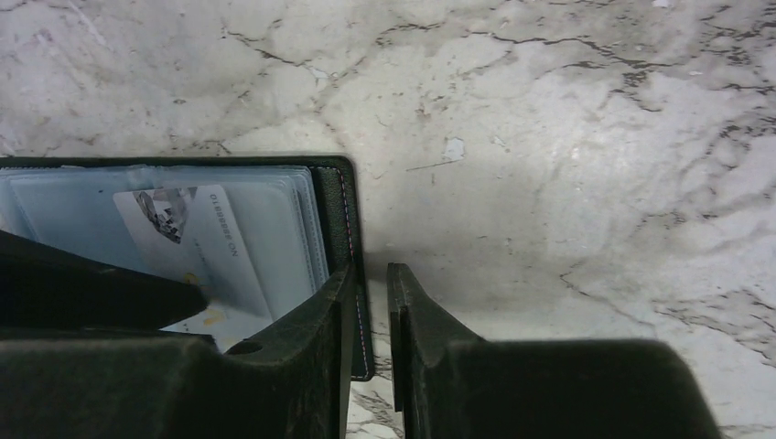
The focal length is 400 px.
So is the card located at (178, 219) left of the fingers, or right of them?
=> left
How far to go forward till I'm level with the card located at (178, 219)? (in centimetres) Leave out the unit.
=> 1.8
